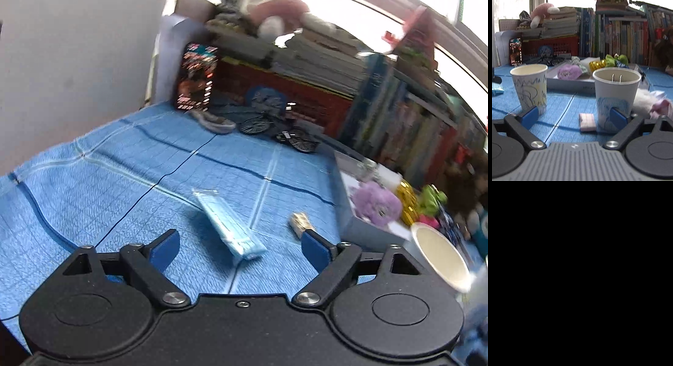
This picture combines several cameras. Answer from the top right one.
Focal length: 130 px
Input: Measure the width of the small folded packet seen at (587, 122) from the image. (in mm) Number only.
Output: 28
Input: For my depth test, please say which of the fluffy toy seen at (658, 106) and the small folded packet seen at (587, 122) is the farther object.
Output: small folded packet
